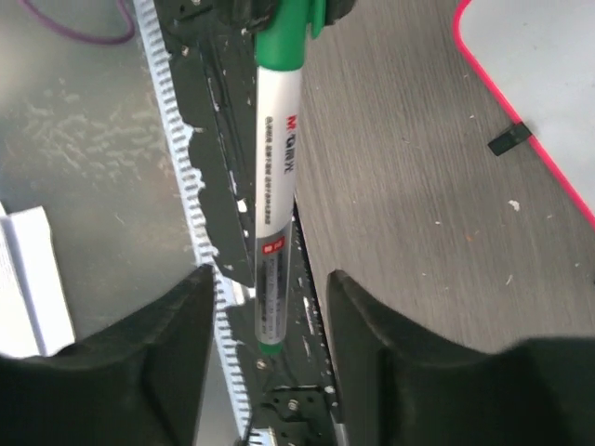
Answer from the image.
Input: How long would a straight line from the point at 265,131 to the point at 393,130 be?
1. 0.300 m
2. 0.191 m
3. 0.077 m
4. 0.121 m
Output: 1. 0.300 m
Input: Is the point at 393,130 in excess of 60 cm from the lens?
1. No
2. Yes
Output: 1. No
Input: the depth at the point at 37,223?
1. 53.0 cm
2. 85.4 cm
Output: 1. 53.0 cm
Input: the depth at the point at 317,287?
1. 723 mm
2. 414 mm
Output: 2. 414 mm
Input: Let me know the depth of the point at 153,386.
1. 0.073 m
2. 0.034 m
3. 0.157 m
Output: 1. 0.073 m
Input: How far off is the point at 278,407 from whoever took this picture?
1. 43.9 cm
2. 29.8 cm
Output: 1. 43.9 cm
